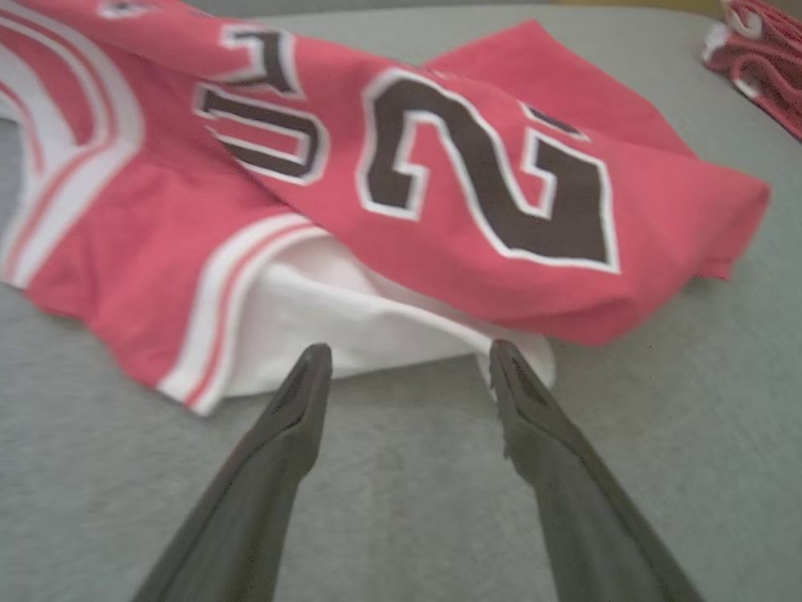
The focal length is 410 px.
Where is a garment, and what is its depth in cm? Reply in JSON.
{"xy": [231, 140], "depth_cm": 14.5}
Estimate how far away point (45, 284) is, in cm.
13.8
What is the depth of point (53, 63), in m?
0.15
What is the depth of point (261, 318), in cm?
13.3
